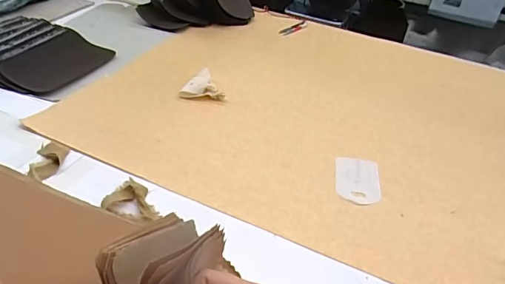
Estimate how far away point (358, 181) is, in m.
0.713
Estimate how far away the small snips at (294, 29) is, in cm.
118.9
